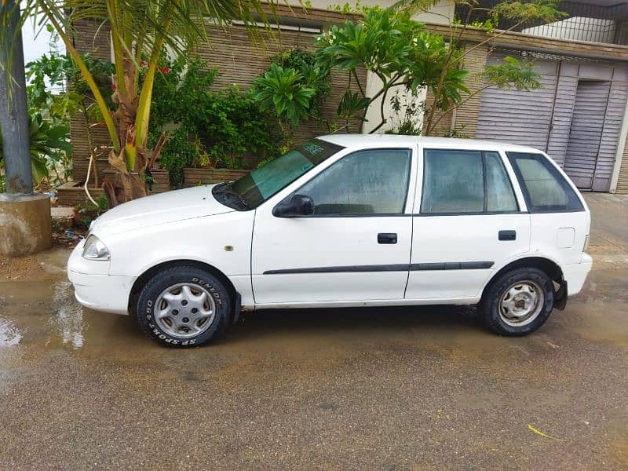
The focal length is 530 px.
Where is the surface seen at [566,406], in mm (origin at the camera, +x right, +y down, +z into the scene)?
(1670, 1130, 3527)

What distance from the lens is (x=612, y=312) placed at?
17.7 ft

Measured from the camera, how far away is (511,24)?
1203 cm

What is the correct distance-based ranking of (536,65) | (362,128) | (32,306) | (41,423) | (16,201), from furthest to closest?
(536,65) > (362,128) > (16,201) > (32,306) > (41,423)

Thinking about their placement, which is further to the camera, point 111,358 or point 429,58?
point 429,58

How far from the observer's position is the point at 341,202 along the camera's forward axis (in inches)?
163

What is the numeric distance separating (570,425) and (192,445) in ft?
7.52

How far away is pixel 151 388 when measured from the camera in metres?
3.48

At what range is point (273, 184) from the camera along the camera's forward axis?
4305mm

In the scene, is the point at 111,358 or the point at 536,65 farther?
the point at 536,65

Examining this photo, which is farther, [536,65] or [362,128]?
[536,65]

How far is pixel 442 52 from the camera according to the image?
7.23 metres

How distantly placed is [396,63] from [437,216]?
339 centimetres

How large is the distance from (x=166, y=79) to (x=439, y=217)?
5.20 meters

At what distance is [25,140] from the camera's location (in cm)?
593

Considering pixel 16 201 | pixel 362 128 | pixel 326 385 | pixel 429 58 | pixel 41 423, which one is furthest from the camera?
pixel 362 128

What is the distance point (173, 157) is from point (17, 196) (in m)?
2.78

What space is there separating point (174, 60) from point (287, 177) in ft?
16.3

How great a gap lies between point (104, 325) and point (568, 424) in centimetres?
352

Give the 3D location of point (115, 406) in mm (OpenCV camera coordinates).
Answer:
(-1218, 1045, 3264)

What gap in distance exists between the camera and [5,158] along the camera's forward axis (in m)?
5.91

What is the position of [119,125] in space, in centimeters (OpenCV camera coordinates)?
(-215, -121, 589)

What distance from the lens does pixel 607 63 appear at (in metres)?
10.7
